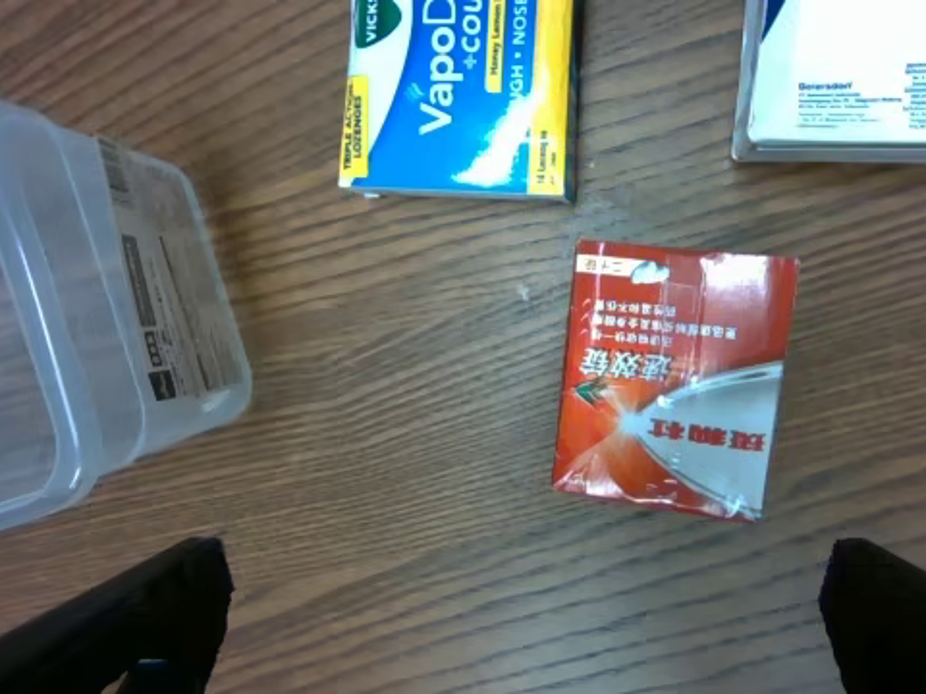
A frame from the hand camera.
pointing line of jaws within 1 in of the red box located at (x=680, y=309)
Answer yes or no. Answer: no
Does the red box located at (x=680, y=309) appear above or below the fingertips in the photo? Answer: above
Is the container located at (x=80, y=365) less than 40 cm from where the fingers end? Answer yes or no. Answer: yes
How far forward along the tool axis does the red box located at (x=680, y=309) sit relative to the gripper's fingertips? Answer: 11.7 cm
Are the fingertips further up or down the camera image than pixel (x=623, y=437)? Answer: down
